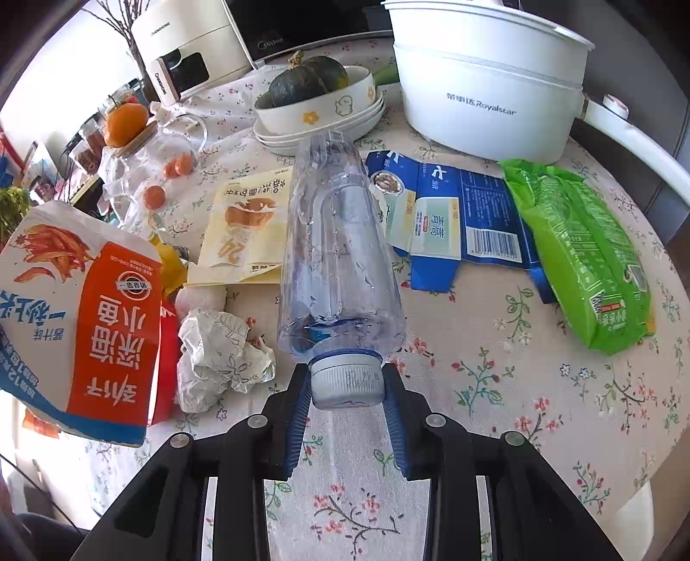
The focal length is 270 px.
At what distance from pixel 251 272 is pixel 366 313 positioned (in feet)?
0.41

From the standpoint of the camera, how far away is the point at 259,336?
191 millimetres

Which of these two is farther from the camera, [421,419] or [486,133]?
[486,133]

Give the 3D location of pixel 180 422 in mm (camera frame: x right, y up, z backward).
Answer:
(-136, -96, -170)

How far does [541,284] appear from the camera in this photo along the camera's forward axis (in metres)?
0.16

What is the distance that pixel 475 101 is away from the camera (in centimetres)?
16.4

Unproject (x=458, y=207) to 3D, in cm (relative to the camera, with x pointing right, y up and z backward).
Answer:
(9.5, 8.2, -20.1)

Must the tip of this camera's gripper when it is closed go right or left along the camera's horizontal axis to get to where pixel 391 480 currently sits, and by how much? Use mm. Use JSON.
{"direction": "right", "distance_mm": 25}

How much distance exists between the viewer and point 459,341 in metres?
0.16

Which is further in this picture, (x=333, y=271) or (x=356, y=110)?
(x=356, y=110)

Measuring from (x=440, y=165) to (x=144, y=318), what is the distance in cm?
28.5

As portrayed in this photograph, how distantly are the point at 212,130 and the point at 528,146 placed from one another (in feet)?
1.70

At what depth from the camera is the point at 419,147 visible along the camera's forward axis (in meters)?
0.26

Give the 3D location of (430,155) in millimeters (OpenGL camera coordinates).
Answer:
(89, 157, -240)

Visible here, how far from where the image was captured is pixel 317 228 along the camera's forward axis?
12.4 centimetres

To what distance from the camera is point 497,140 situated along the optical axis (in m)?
0.19

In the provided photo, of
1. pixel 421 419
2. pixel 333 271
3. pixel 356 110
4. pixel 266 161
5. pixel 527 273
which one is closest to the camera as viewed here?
pixel 421 419

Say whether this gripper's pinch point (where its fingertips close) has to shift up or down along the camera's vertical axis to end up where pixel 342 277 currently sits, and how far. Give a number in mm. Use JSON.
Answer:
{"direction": "up", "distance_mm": 48}

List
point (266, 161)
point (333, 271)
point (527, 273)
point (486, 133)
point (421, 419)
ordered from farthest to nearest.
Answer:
point (266, 161) → point (486, 133) → point (527, 273) → point (333, 271) → point (421, 419)

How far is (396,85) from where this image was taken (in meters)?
0.30

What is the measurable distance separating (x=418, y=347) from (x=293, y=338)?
0.283ft

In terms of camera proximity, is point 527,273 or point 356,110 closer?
point 527,273

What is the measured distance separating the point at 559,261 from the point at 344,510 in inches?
7.97

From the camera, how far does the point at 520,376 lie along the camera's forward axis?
0.455 ft

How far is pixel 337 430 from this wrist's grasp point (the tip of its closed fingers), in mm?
47

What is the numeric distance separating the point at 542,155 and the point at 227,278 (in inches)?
12.82

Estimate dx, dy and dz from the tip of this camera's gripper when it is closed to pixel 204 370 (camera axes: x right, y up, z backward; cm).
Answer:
(-8.4, -0.2, -0.7)
